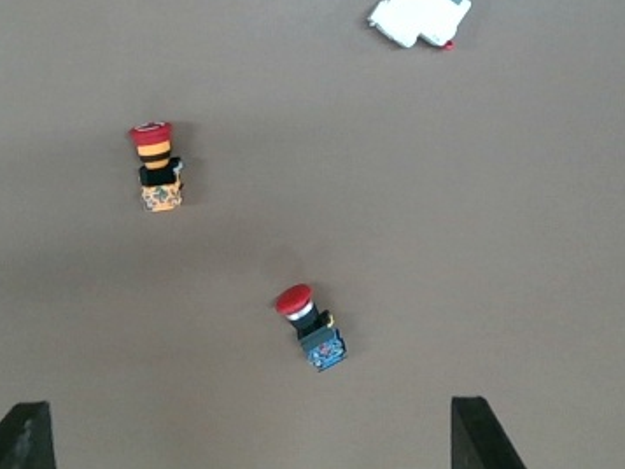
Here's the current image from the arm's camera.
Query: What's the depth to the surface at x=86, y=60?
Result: 0.600 m
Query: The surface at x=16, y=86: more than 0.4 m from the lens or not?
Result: yes
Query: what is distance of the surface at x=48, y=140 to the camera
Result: 0.621 m
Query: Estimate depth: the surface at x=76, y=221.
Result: 0.644 m
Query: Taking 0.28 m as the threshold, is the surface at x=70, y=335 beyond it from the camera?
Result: yes
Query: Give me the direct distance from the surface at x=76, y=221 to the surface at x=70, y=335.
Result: 0.118 m
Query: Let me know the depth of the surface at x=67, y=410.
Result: 0.703 m
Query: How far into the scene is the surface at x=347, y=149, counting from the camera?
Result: 0.631 m
